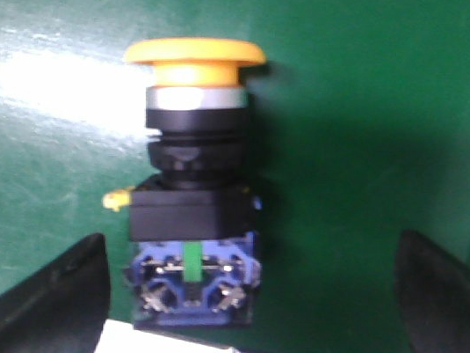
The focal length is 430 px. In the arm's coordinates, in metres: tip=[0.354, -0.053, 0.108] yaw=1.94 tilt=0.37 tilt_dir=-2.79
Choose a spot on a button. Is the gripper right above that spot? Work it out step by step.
Button: at (192, 185)
Going straight down, the gripper lands at: (263, 266)
Error right in the image ≈ -0.017 m
Error up in the image ≈ 0.023 m
Image right, in the arm's axes = (cos(yaw), sin(yaw)) = (cos(1.94), sin(1.94)) = (-0.361, 0.933)
Image up, in the arm's axes = (-sin(yaw), cos(yaw)) = (-0.933, -0.361)
Move = error right * image right + error up * image up = -0.017 * (-0.361, 0.933) + 0.023 * (-0.933, -0.361) = (-0.015, -0.024) m
Target = tip + move = (0.354, -0.053) + (-0.015, -0.024) = (0.339, -0.077) m
Distance to move = sqrt((-0.015)^2 + (-0.024)^2) = 0.028 m
Lined up (within 0.02 m)? 0.028 >= 0.02, so no
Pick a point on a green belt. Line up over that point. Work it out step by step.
Green belt: at (370, 122)
Going straight down, the gripper lands at: (263, 266)
Error right in the image ≈ 0.038 m
Error up in the image ≈ 0.039 m
Image right, in the arm's axes = (cos(yaw), sin(yaw)) = (cos(1.94), sin(1.94)) = (-0.361, 0.933)
Image up, in the arm's axes = (-sin(yaw), cos(yaw)) = (-0.933, -0.361)
Move = error right * image right + error up * image up = 0.038 * (-0.361, 0.933) + 0.039 * (-0.933, -0.361) = (-0.050, 0.021) m
Target = tip + move = (0.354, -0.053) + (-0.050, 0.021) = (0.304, -0.032) m
Distance to move = sqrt((-0.050)^2 + 0.021^2) = 0.054 m
Already lined up (within 0.02 m)? 0.054 >= 0.02, so no
